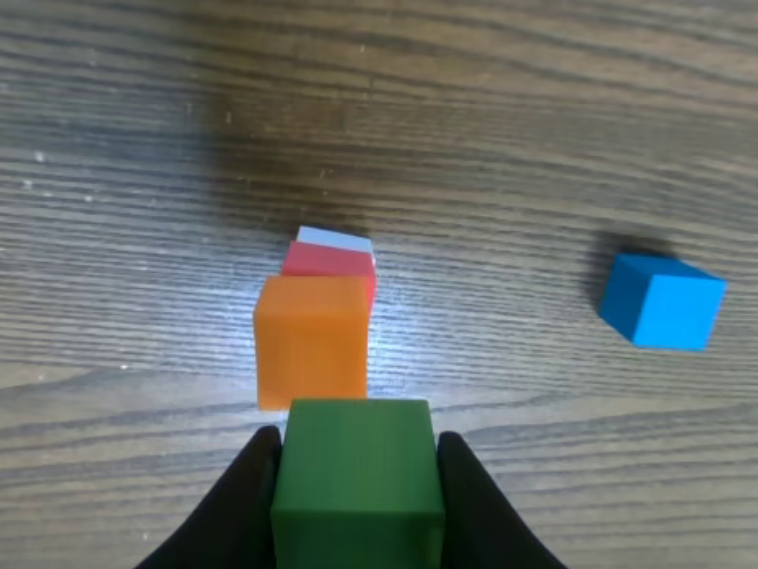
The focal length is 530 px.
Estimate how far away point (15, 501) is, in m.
0.226
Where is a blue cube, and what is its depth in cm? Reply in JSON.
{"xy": [659, 306], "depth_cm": 17.7}
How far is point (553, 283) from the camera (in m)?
0.201
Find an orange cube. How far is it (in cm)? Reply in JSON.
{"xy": [313, 308], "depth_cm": 12.4}
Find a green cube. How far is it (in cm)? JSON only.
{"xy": [360, 504], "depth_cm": 8.1}
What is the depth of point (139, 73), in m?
0.173
